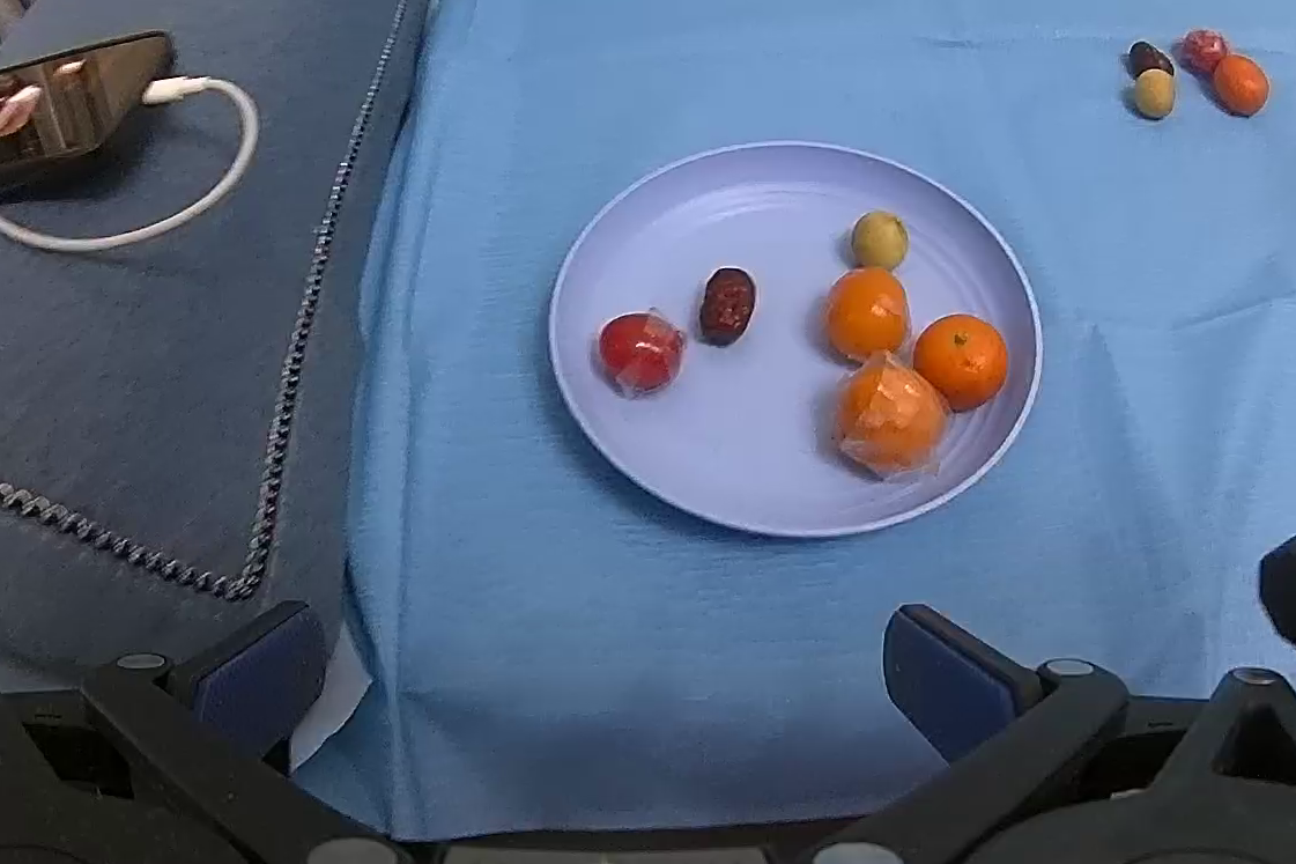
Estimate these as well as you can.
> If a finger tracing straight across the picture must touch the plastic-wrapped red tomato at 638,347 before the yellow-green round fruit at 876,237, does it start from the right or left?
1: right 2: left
2: left
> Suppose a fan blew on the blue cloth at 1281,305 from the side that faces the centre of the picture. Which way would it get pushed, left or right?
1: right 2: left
1: right
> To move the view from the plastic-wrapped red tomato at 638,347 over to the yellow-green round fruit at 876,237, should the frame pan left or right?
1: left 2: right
2: right
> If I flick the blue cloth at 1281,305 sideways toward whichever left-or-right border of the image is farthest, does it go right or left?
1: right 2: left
2: left
